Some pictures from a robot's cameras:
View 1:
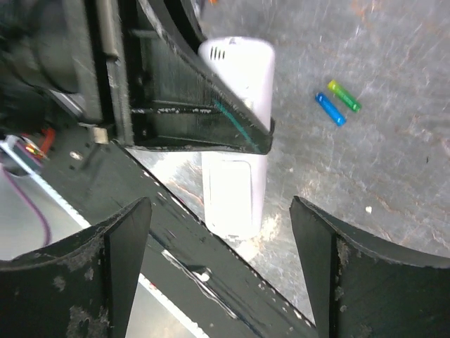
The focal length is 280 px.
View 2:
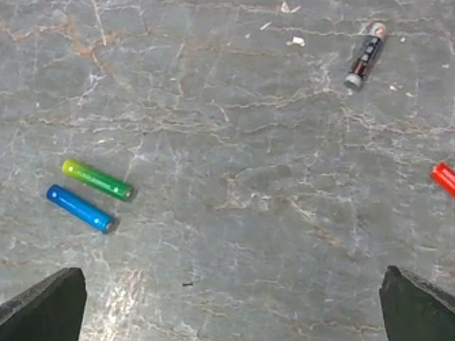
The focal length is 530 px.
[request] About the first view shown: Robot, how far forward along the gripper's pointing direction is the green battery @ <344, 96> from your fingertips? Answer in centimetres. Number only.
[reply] 16.5
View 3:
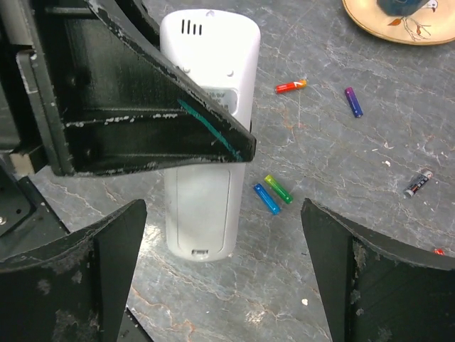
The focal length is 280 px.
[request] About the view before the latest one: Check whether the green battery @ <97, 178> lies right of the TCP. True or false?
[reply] false
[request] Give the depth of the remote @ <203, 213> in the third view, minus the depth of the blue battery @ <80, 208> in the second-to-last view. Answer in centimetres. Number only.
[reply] -14.6
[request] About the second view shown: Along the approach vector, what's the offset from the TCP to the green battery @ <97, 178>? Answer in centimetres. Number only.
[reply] 13.0
